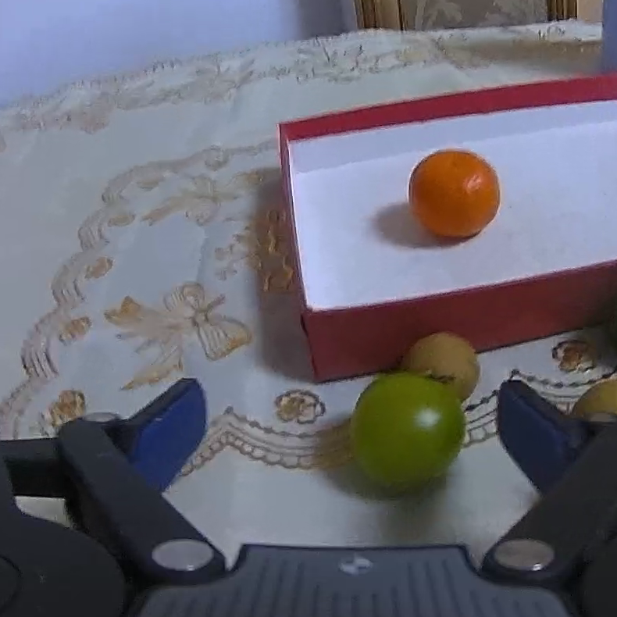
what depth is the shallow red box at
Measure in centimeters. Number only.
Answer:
29.4
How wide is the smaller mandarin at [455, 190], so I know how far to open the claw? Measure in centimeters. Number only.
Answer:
4.3
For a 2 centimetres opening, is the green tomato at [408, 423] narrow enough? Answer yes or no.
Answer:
no
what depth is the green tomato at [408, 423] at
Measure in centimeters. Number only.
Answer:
15.8
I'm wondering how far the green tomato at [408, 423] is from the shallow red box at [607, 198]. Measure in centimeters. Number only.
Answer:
19.7
